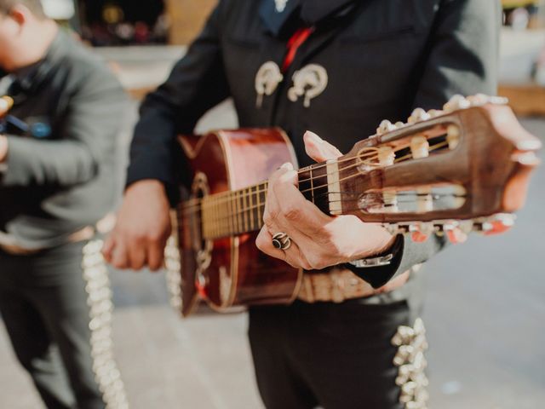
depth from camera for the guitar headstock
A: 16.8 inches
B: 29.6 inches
B: 29.6 inches
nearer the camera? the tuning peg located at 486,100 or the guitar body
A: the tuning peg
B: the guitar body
A: the tuning peg
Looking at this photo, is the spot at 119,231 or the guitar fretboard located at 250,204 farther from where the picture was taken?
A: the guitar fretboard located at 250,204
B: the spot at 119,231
B: the spot at 119,231
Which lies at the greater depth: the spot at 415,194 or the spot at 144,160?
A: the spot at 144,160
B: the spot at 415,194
A: the spot at 144,160
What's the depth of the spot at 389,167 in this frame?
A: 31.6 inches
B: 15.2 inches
A: 31.6 inches
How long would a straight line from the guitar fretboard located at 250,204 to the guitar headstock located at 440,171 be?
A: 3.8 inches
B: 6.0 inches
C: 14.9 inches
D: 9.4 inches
C: 14.9 inches
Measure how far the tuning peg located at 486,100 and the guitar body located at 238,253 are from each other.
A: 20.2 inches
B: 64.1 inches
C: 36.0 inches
A: 20.2 inches
